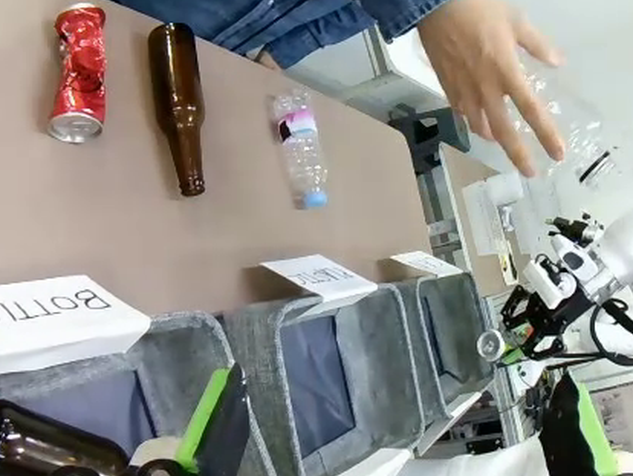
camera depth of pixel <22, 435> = 12.8 in.
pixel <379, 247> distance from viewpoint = 37.6 in.
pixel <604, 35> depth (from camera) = 117.8 in.
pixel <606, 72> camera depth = 118.7 in.
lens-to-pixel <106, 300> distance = 16.4 in.
